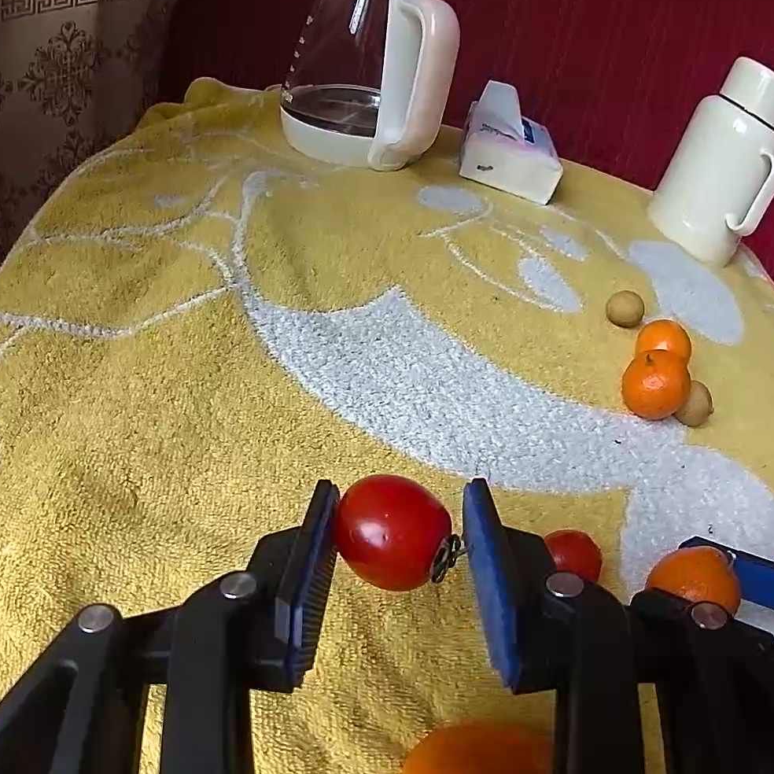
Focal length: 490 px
Would the red tomato near 390,526 lead if the orange near 657,377 and the red tomato near 390,526 got reeled in toward the camera together? Yes.
If the red tomato near 390,526's image x-coordinate (increasing rightward) were mistakenly reported using the orange near 657,377's, would the value be too large or too small? Too large.
Suppose the orange near 657,377 were placed in the red tomato near 390,526's spot. Would it appear smaller in the camera image than it does now? No.
Poking the yellow towel near 224,321 so it moves toward the image's vertical centre line: right or left side? Left.
With x counting up from the image's left edge, would assigning the orange near 657,377's x to the red tomato near 390,526 by mistake give an x that is too large or too small? Too large.
If the robot was trying to centre the yellow towel near 224,321, did its aim overshoot to the left? No.
